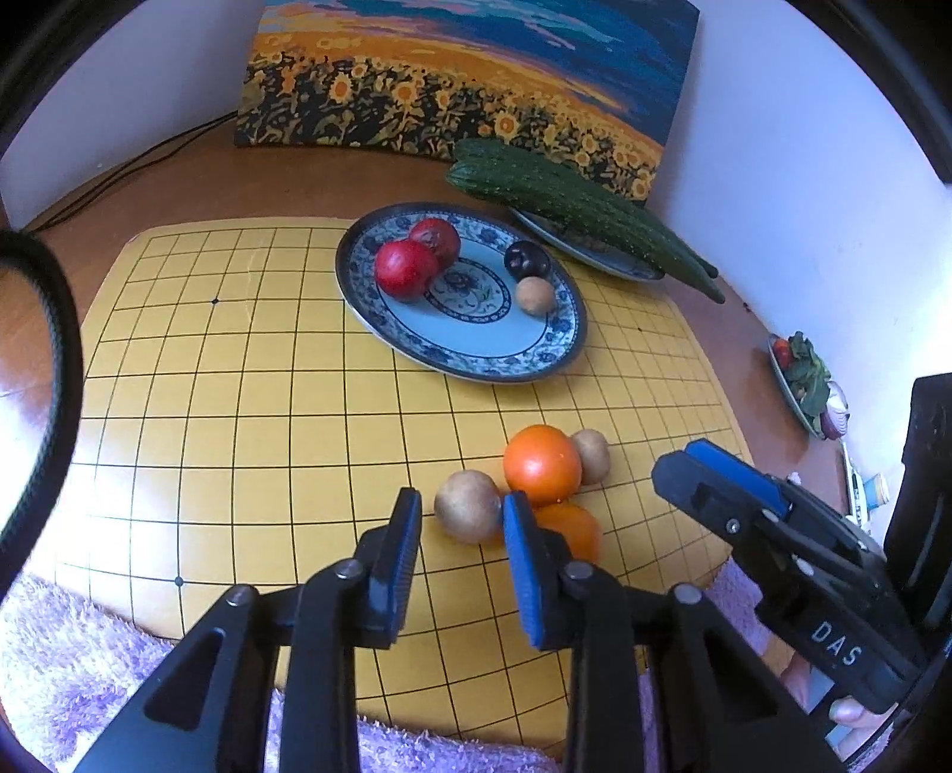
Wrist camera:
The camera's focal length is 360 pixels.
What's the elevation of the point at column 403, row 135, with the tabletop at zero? Its height is 0.7 inches.
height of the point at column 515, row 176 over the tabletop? Its height is 1.9 inches.
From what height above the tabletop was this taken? The camera is at 5.4 inches.
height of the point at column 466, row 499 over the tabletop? Its height is 0.9 inches.
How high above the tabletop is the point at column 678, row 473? Its height is 2.2 inches.
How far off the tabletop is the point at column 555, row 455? Its height is 1.1 inches.
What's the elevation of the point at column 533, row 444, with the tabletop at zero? It's 1.0 inches up.
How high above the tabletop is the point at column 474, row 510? Its height is 0.9 inches.
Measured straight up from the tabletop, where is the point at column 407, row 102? It's 2.1 inches up.
